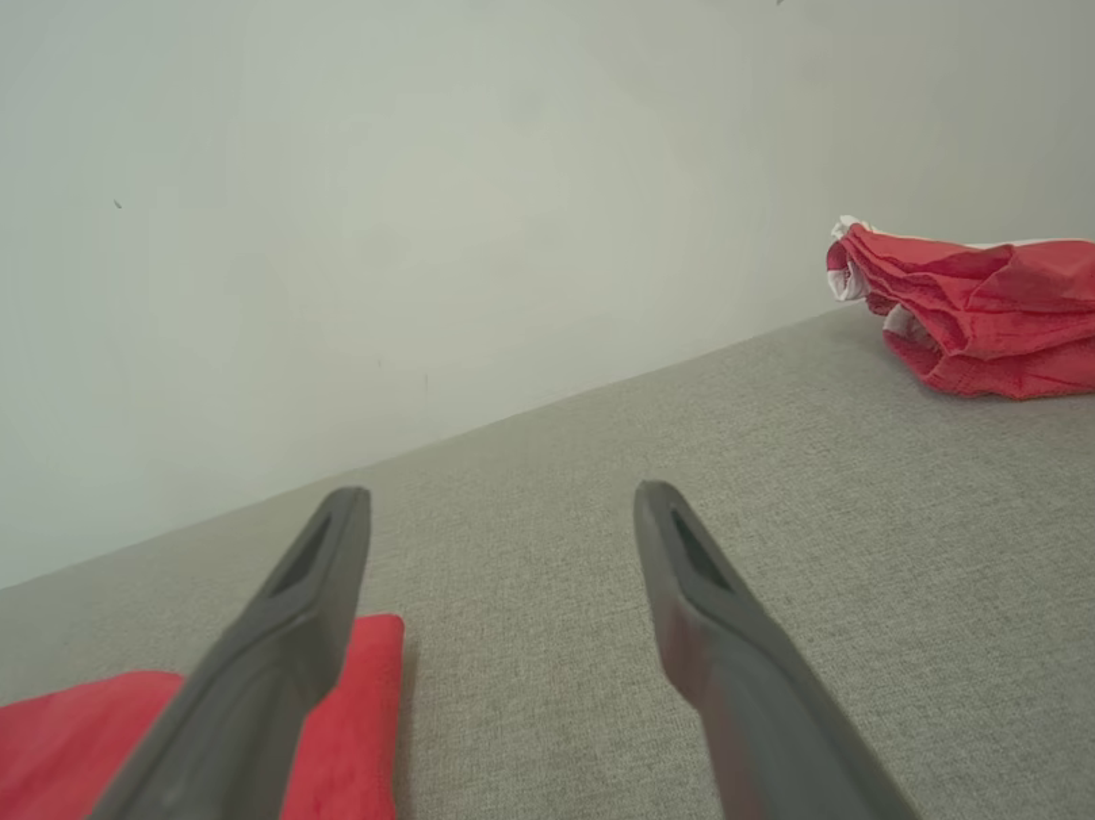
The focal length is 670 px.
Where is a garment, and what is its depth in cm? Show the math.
Position in the image: (1040, 318)
Edge pixels: (1076, 393), (1091, 242)
Size in the image = sqrt((1091 - 1076)**2 + (393 - 242)**2) = 152 px
Physical size ~ 6.3 cm
Distance = focal length * physical size / size in the image = 670 * 6.3 / 152 = 27.8 cm
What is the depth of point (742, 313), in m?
0.622
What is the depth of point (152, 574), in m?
0.411
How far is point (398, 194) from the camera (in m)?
0.579
